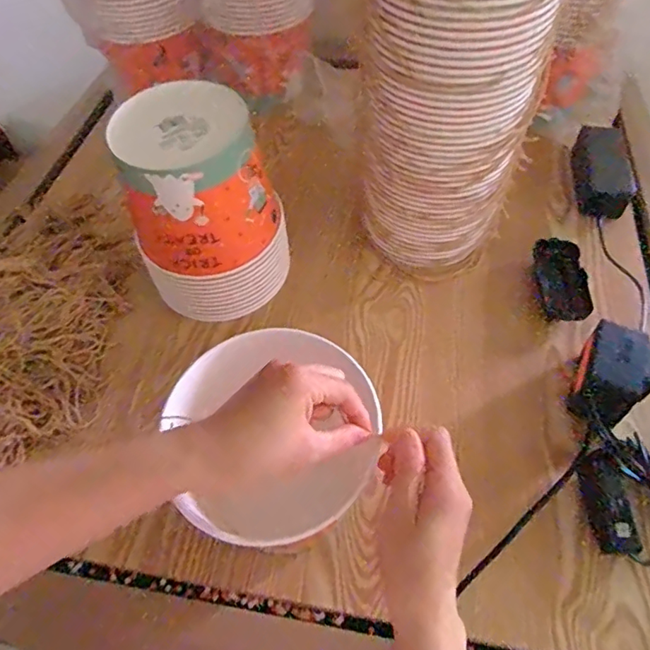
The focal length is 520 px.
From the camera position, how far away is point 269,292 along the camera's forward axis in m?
0.609

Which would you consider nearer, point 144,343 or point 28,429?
point 28,429

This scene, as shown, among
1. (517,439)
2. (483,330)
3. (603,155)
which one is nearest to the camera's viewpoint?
(517,439)

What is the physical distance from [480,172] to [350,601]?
0.408 meters

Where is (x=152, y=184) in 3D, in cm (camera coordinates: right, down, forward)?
(-14.9, -12.2, 44.4)

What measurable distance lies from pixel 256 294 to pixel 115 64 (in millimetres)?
439

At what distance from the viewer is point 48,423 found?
52.9 centimetres

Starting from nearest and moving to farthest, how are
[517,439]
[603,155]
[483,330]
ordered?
[517,439]
[483,330]
[603,155]

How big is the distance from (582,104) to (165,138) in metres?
0.563

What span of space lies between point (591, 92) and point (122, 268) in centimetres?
65.9

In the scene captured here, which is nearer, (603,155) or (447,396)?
(447,396)

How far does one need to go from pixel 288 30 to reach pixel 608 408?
637mm

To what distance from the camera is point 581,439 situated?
19.01 inches

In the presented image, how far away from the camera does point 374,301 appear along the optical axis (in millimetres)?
607

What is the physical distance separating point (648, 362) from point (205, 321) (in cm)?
45.3

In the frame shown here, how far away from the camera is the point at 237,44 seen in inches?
28.78

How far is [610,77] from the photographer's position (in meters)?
0.675

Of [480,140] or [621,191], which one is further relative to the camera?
[621,191]

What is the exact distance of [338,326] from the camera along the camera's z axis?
1.943 feet

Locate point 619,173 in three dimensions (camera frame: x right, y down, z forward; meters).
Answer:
(0.378, -0.195, 0.651)

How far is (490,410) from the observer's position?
53.4 centimetres

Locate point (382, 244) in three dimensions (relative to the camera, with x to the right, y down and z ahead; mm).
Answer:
(69, -98, 620)

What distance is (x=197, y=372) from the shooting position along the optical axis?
0.418 metres
